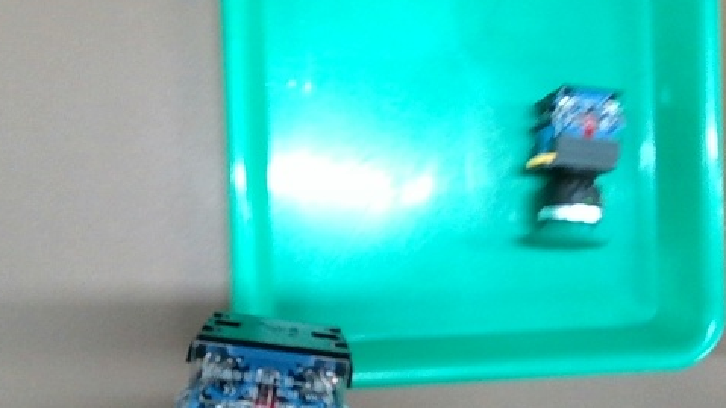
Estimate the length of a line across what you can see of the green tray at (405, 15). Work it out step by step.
Real span ≈ 25.0 cm
Edges: (229, 134), (720, 123)
Apparent span = √((720 − 229)² + (134 − 123)²) = 491 px
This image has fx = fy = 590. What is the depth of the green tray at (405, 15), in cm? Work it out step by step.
Distance = focal length × real span / apparent span = 590 × 25.0 / 491 = 30.0 cm
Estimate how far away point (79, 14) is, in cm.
30.4
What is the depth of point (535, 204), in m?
0.32
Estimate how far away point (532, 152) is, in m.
0.32
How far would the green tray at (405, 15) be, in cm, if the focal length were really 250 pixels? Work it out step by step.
Distance = focal length × real span / apparent span = 250 × 25.0 / 491 = 12.7 cm
